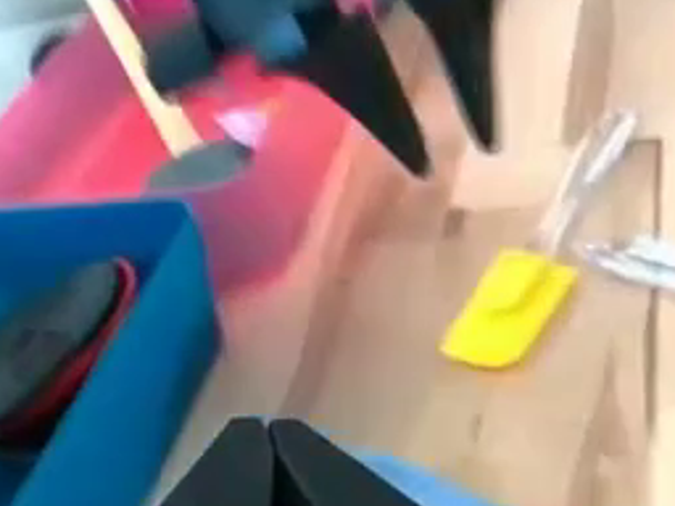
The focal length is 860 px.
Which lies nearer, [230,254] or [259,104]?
[230,254]

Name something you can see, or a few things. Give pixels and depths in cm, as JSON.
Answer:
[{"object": "blue tray", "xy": [90, 444], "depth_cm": 28.7}]

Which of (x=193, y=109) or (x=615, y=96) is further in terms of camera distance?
(x=193, y=109)

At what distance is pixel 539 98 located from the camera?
0.46 metres

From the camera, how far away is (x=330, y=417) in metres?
0.33

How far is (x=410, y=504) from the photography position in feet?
0.27

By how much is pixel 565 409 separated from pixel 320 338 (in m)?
0.10

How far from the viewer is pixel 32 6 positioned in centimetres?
346.0

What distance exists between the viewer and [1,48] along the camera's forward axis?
320.6 cm

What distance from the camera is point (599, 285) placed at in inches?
13.86

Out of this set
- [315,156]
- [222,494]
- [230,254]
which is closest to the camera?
[222,494]

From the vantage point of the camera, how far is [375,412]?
1.079 ft

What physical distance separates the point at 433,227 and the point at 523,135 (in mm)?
74

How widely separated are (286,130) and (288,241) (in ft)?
0.17

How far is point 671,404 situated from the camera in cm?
30.3

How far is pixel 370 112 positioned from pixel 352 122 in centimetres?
15.5

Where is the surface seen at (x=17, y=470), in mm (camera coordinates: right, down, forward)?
(-136, 93, 343)

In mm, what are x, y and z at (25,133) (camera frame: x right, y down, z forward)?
(-186, -72, 490)
